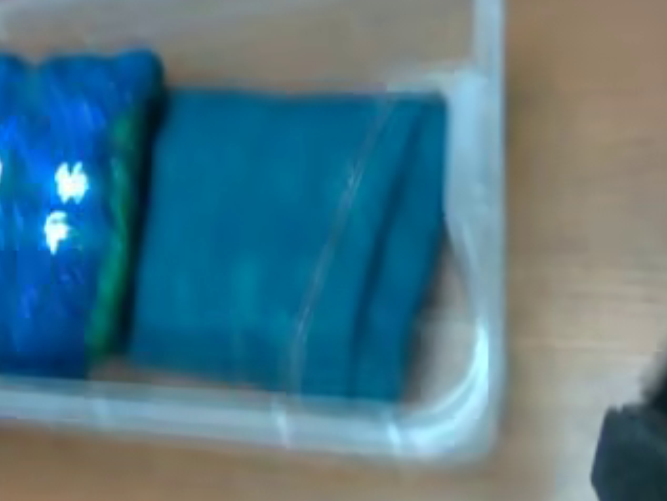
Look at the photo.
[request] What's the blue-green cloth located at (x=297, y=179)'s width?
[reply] 16.4cm
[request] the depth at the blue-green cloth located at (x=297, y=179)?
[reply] 37.7cm
